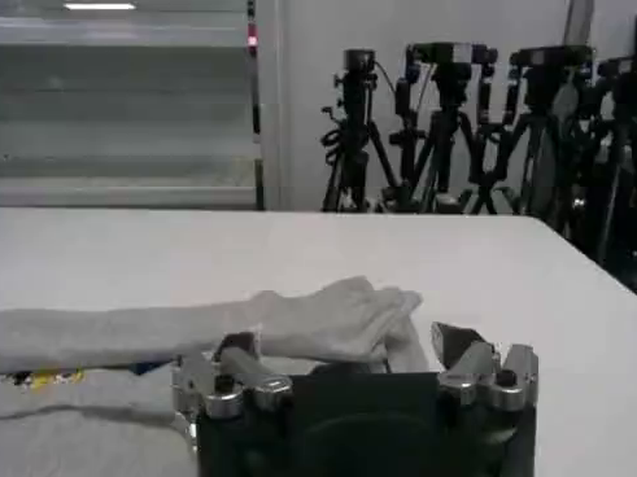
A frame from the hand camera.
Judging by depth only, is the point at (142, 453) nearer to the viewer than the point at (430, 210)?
Yes
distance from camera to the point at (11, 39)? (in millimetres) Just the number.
993
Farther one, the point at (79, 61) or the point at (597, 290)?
point at (79, 61)
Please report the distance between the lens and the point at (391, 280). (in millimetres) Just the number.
480
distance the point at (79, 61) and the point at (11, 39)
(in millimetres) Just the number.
358
